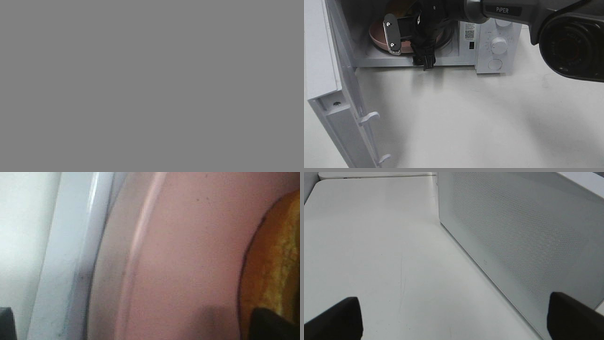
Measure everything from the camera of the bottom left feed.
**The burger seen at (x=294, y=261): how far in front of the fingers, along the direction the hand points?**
0.035 m

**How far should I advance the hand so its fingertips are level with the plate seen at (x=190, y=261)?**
0.038 m

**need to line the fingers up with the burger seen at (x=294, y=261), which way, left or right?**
Right

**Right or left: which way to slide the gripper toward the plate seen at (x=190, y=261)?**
Right

